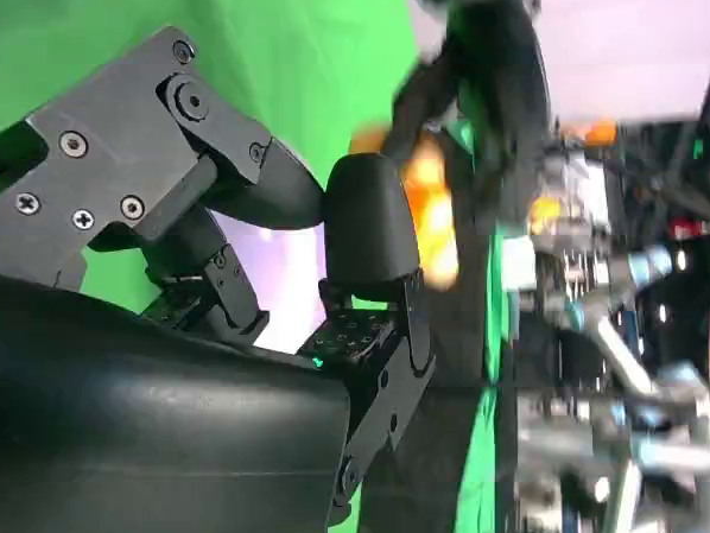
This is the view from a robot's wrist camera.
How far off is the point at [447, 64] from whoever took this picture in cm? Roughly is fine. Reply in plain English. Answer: That's 22 cm.
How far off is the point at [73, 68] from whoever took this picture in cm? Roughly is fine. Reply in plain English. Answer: That's 20 cm.
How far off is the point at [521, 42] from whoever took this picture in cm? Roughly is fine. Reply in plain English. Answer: That's 20 cm.
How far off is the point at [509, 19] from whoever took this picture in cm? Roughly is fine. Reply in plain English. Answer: That's 20 cm.
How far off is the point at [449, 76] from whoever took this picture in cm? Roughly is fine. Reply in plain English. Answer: That's 22 cm.
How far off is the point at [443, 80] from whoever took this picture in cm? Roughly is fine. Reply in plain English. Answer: That's 22 cm.
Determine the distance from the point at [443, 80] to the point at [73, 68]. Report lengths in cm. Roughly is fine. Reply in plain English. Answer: Roughly 16 cm.
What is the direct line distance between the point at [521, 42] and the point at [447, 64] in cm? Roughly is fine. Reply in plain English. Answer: My estimate is 4 cm.
